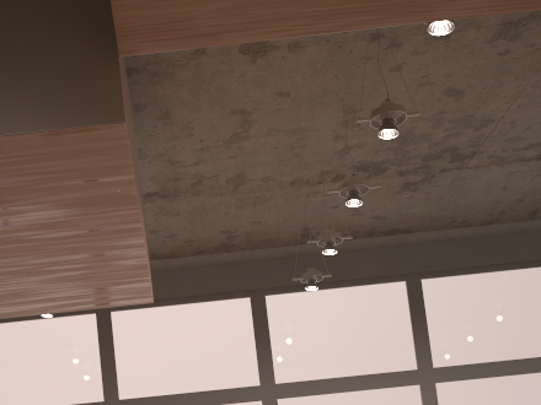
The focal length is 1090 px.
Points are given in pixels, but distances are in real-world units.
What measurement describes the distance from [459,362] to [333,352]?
2.64 feet

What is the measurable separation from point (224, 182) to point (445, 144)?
3.71ft

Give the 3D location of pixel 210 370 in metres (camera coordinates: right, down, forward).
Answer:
(-0.38, 1.08, 6.99)

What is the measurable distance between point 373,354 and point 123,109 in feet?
15.1

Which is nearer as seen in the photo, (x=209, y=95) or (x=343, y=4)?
(x=343, y=4)

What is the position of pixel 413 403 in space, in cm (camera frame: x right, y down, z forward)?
(92, 129, 702)

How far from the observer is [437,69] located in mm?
4789

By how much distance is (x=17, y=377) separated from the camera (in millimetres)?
6887

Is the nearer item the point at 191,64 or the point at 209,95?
the point at 191,64

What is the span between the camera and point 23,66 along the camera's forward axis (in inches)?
110

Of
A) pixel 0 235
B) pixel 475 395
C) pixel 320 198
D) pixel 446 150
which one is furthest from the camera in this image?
pixel 475 395

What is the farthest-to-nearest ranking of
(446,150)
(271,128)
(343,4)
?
1. (446,150)
2. (271,128)
3. (343,4)

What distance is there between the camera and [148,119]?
191 inches

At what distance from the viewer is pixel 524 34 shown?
4.59 metres

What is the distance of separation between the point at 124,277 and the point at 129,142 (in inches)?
52.0

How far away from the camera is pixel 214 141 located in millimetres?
5232

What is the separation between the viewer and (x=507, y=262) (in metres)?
7.30

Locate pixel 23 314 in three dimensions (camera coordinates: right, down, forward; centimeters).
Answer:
(-108, 49, 471)

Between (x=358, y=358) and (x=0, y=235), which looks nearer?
(x=0, y=235)

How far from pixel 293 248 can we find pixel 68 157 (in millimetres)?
4417

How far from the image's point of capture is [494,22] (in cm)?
443

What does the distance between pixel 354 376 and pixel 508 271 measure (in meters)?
1.22

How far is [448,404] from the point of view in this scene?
277 inches
